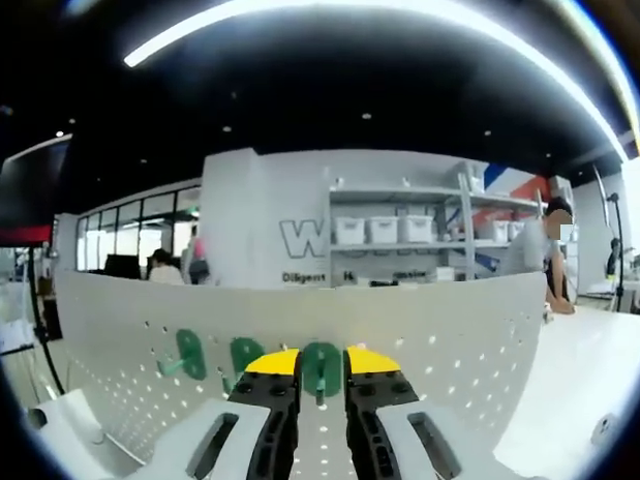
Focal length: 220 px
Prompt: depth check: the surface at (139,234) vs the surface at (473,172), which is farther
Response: I think the surface at (139,234).

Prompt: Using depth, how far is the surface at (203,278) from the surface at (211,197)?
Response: They're about 1.06 metres apart.

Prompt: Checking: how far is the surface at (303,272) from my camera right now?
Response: Its depth is about 2.63 metres.

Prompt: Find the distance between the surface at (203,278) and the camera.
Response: Roughly 2.46 metres.

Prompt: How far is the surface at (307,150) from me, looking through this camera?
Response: About 2.81 metres from the camera.

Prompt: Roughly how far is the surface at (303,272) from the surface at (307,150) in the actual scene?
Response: Just about 1.62 metres.

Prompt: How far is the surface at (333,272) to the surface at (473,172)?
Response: Roughly 2.13 metres.

